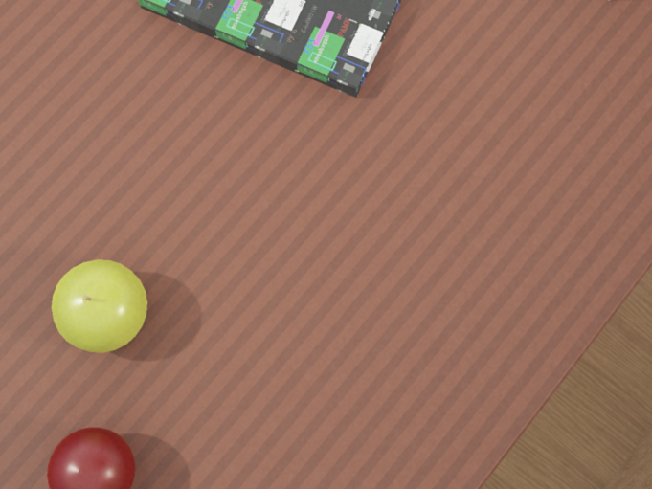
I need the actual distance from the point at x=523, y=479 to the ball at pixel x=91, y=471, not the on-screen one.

110.2 cm

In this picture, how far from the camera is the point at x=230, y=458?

63.1 cm

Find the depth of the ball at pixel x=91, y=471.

57.5 cm

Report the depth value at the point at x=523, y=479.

153.2 cm

